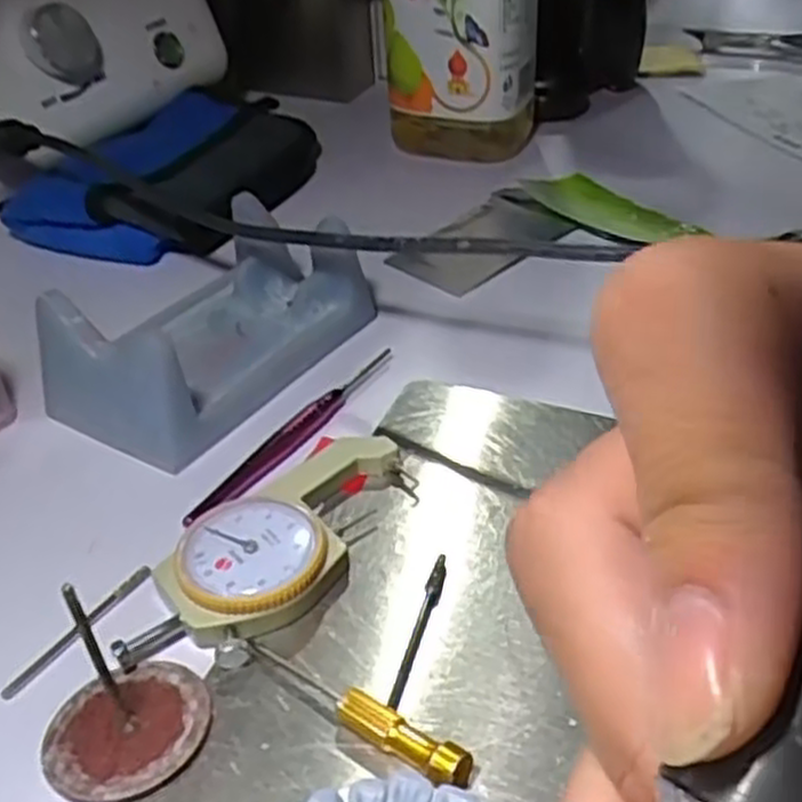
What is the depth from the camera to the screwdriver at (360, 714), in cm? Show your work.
Edge pixels: (247, 649), (472, 776)
True size across the line of sight ≈ 5.8 cm
Size in the image = √((472 − 247)² + (776 − 649)²) = 258 px
Focal length ≈ 860 px
Distance from the camera = focal length × true size / size in the image = 860 × 5.8 / 258 = 19.3 cm
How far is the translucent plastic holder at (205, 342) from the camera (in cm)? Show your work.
Edge pixels: (43, 401), (375, 310)
True size across the line of sight ≈ 12.0 cm
Size in the image = √((375 − 43)² + (401 − 310)²) = 344 px
Distance from the camera = focal length × true size / size in the image = 860 × 12.0 / 344 = 30.0 cm
